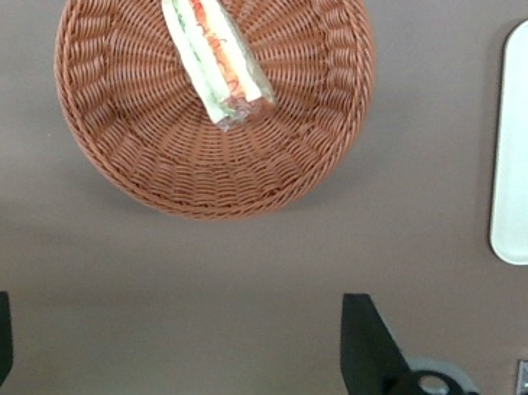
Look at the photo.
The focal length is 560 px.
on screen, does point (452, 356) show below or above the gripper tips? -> below
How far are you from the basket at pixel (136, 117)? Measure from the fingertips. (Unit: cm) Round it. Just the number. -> 42
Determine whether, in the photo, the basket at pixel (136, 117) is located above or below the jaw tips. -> above
